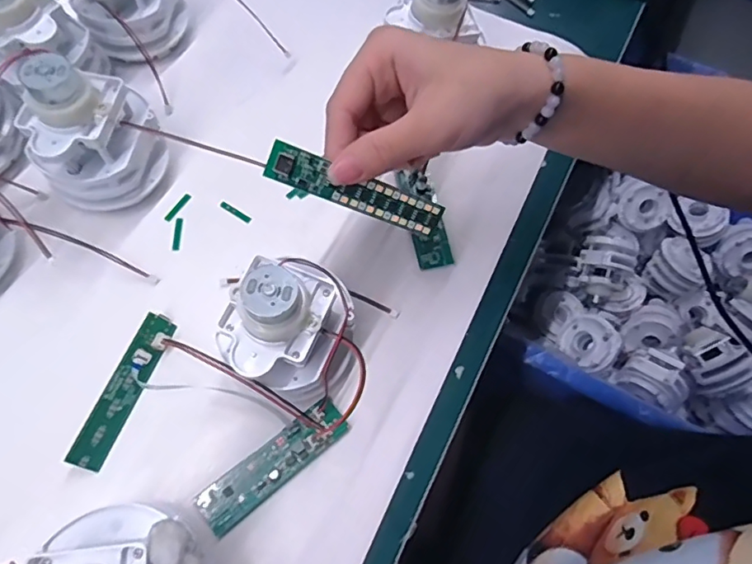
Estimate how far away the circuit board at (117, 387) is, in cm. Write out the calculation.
Endpoints: (164, 317), (80, 468)
Actual span ≈ 9.1 cm
Span in pixels = √((164 − 80)² + (468 − 317)²) = 173 px
Focal length ≈ 520 px
Depth = focal length × actual span ÷ span in pixels = 520 × 9.1 ÷ 173 = 27.4 cm
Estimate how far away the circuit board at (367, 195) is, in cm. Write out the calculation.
Endpoints: (268, 156), (439, 223)
Actual span ≈ 8.5 cm
Span in pixels = √((439 − 268)² + (223 − 156)²) = 184 px
Depth = focal length × actual span ÷ span in pixels = 520 × 8.5 ÷ 184 = 24.0 cm
